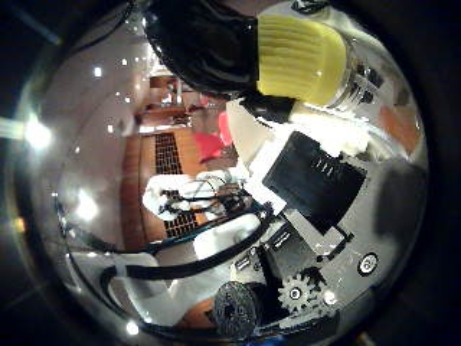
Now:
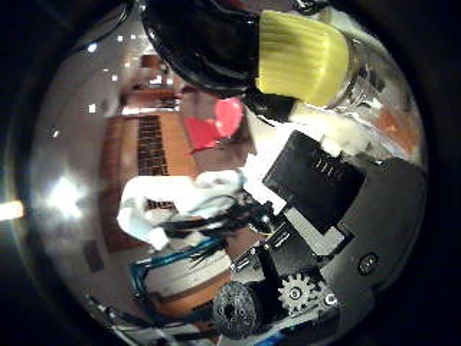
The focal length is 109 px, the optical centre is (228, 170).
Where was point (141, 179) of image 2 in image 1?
[157, 176]
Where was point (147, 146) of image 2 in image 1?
[164, 160]
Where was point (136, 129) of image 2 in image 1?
[152, 145]
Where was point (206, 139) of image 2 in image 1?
[211, 149]
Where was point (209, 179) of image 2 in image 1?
[201, 176]
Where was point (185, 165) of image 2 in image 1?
hidden
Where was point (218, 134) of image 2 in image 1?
[221, 145]
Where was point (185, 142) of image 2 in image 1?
[197, 154]
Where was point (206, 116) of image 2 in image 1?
[214, 129]
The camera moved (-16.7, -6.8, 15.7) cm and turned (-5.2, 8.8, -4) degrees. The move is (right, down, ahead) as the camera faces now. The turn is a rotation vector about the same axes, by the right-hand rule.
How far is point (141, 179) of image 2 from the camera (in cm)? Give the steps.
Match in image 1: (157, 176)
Lens distortion: too large to triangulate
Depth: about 29.3 cm
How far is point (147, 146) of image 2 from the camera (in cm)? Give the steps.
Match in image 1: (164, 160)
Lens distortion: too large to triangulate
Depth: about 286.7 cm
